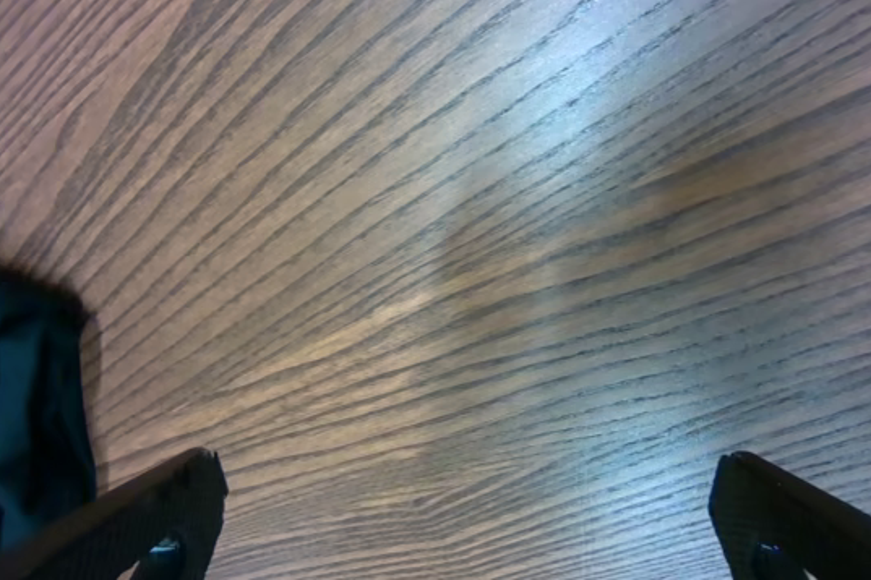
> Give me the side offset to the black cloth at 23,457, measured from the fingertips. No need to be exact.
Left by 0.22 m
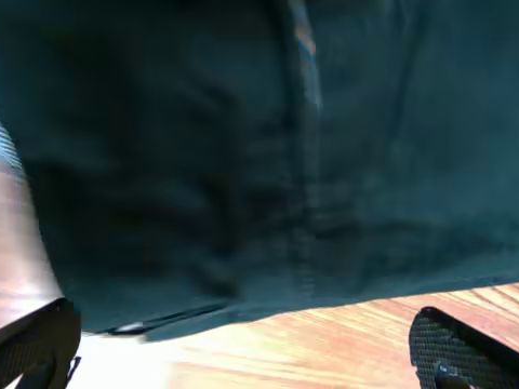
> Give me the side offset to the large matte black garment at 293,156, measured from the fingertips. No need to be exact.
Right by 0.02 m
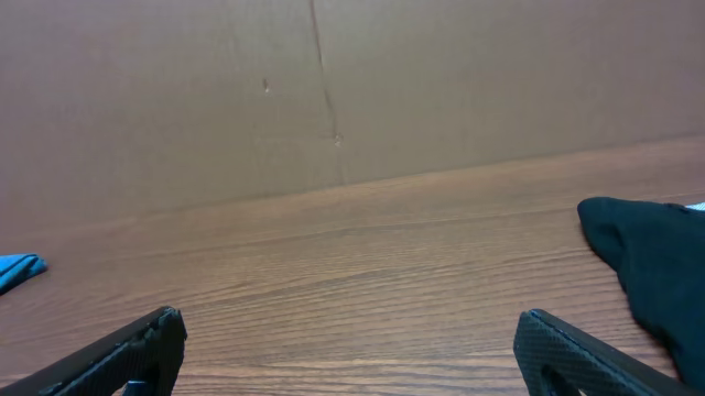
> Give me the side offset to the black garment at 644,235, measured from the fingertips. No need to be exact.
Right by 0.27 m
